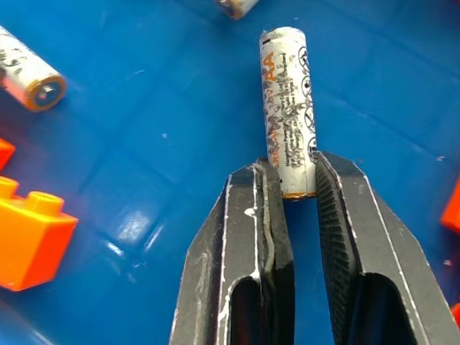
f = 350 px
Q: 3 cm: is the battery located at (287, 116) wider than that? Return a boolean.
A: false
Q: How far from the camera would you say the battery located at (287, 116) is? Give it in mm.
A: 98 mm
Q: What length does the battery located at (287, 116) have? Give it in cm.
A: 4.8 cm
